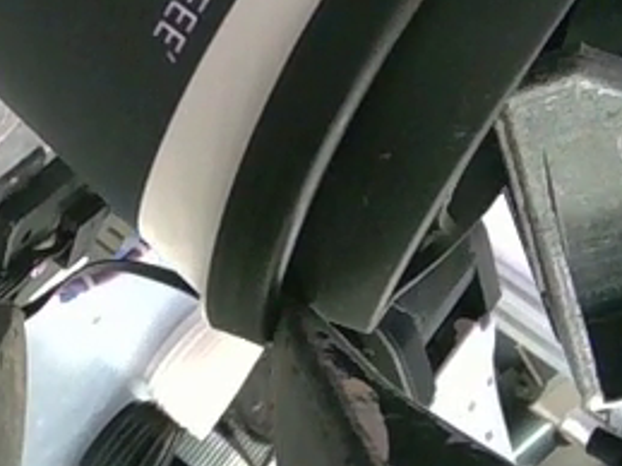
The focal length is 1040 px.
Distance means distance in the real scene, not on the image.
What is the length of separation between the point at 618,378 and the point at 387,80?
11.0 centimetres

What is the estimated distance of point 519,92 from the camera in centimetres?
15.5

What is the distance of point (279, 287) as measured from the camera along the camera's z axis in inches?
5.23

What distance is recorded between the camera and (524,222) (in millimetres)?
180

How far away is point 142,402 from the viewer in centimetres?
81.7

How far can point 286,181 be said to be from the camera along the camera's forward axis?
0.394ft

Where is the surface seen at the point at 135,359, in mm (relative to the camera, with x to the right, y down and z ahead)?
(-127, 90, 738)

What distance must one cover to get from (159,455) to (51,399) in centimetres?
23.9

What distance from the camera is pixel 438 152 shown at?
0.12 meters

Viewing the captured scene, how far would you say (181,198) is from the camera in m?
0.13

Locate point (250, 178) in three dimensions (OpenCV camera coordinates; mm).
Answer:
(-7, -6, 121)

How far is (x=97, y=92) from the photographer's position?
0.13m

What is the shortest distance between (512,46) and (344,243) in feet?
0.10

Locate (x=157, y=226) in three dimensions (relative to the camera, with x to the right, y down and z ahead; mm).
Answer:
(-20, -1, 135)

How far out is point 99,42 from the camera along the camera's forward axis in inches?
4.94
